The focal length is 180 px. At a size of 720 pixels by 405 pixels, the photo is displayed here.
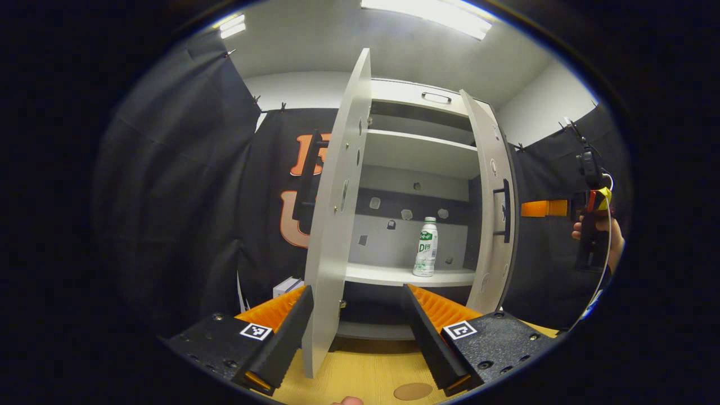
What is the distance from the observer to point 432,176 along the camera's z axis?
29.40 inches

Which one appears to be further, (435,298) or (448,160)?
(448,160)

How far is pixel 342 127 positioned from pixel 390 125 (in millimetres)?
529

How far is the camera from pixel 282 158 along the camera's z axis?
37.99 inches

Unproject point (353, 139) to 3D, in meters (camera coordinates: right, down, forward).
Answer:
(-0.007, -0.124, 0.278)

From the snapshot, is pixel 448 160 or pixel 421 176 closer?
pixel 448 160

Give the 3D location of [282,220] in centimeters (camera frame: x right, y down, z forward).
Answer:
(-41.1, 9.3, 90.9)

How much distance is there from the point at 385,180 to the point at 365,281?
49.1 cm

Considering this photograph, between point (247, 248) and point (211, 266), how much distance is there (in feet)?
0.861

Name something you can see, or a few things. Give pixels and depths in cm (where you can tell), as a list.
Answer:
- small white box (286, 287): 45.3 cm
- white bottle (426, 248): 49.1 cm
- wooden tabletop (365, 377)
- drawer (435, 97): 49.3 cm

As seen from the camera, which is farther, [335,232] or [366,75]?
[366,75]

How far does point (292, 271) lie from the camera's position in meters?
0.884

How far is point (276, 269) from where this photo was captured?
2.899ft

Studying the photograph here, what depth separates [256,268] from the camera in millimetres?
835

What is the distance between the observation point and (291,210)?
0.918 metres

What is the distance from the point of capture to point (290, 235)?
90.1 cm

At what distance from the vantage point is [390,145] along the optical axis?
0.562 meters

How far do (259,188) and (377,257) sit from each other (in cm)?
76.1
